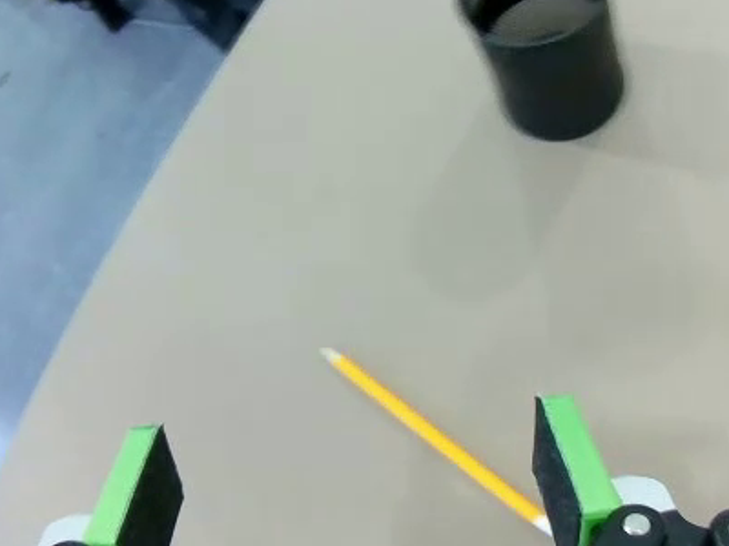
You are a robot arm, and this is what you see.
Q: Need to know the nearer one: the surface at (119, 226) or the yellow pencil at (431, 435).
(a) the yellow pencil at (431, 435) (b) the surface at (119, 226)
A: a
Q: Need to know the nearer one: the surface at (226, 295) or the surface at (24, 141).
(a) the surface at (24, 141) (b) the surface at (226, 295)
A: b
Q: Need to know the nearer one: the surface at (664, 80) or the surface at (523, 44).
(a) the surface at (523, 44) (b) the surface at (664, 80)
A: a
